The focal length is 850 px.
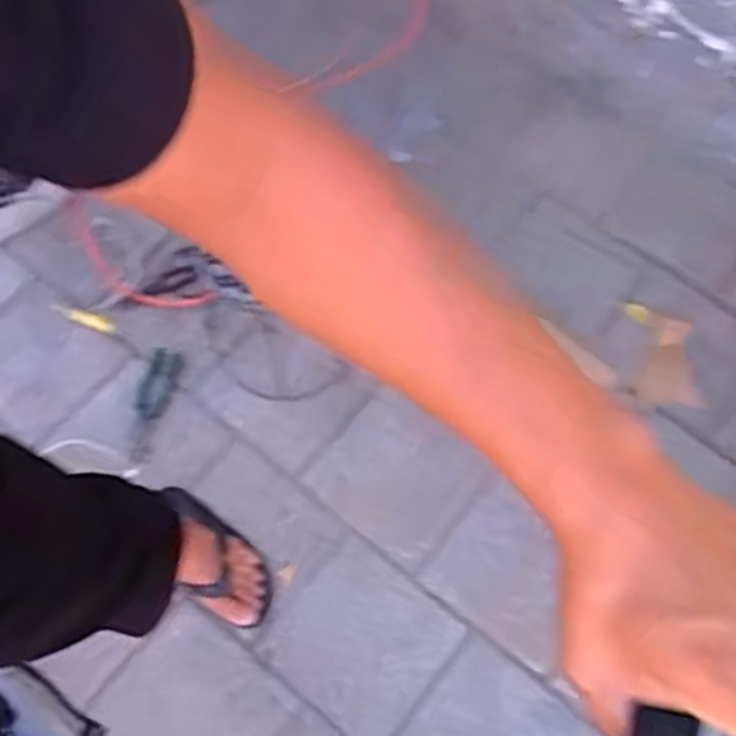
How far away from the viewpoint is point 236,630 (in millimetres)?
1306

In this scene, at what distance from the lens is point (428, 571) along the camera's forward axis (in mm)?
1358

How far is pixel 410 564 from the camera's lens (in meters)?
1.36

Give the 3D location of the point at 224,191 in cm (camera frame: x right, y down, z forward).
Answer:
(-6.1, -7.5, 36.0)

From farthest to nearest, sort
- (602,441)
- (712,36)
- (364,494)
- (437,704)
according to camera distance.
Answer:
(712,36) → (364,494) → (437,704) → (602,441)

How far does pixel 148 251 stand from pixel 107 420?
1.043 feet

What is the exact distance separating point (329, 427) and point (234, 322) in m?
0.25

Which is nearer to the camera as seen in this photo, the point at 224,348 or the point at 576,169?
the point at 224,348

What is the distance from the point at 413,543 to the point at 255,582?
262 millimetres

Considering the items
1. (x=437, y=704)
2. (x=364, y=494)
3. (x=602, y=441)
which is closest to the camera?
(x=602, y=441)

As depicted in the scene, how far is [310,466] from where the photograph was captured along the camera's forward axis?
143.5 centimetres

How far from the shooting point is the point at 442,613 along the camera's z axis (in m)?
1.33

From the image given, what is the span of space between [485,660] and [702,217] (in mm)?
930

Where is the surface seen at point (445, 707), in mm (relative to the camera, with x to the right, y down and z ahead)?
(115, 509, 1270)

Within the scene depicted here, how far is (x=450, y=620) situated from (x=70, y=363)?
2.576ft

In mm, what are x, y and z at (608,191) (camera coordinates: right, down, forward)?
(470, -346, 1685)

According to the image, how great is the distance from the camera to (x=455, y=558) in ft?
4.48

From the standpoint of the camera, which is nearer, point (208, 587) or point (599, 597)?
point (599, 597)

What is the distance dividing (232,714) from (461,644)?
363mm

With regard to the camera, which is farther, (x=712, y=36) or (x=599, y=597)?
(x=712, y=36)

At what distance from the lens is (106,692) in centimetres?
125.2

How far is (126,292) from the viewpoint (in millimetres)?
1524

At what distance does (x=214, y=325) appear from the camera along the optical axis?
149.8 cm
